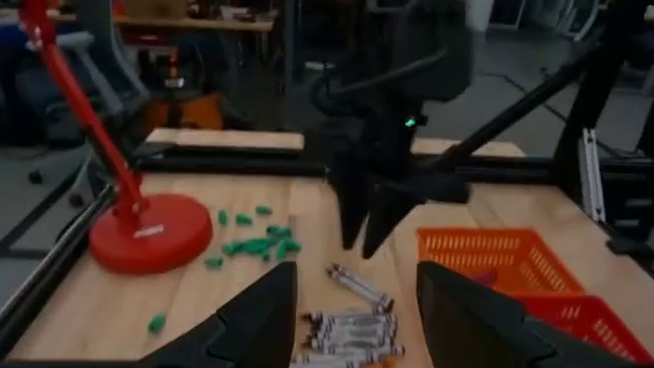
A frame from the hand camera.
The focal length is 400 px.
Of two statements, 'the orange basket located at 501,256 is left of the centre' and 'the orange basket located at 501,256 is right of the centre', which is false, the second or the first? the first
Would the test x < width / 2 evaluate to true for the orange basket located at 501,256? no
